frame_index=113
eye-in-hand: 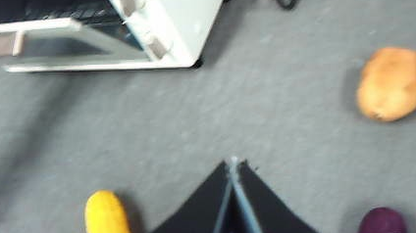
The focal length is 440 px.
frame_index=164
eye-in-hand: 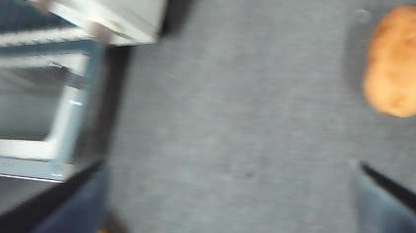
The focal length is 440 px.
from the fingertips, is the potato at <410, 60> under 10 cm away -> No.
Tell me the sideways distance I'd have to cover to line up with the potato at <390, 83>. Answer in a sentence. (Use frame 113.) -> With respect to the gripper tips, the lateral displacement of the potato at <390, 83> is 15.7 cm to the right.
